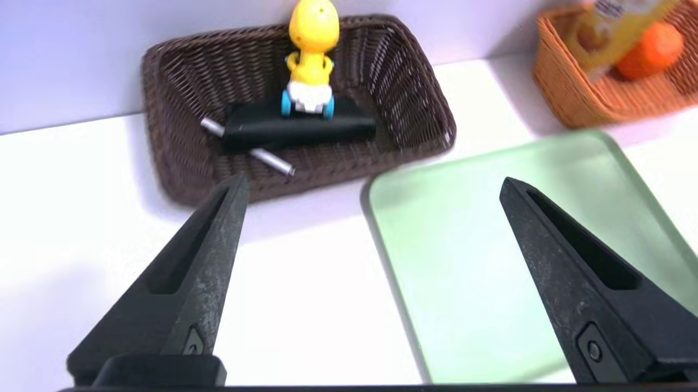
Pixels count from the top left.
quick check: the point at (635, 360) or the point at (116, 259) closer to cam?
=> the point at (635, 360)
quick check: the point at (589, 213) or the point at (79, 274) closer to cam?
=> the point at (79, 274)
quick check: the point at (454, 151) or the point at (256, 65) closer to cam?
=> the point at (256, 65)
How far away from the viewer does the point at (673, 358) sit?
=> 62 mm
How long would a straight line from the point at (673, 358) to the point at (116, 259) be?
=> 442 mm
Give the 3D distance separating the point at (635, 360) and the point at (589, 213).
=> 472 mm
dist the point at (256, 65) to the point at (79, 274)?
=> 299 mm
